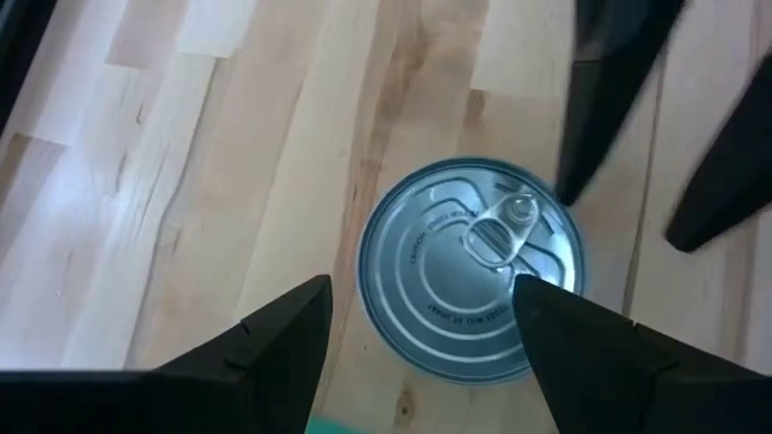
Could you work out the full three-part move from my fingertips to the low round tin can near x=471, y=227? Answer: Right by 0.019m, up by 0.005m and forward by 0.036m.
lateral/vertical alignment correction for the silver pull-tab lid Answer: Right by 0.029m and up by 0.003m.
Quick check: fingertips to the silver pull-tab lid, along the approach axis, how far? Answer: 0.034m.
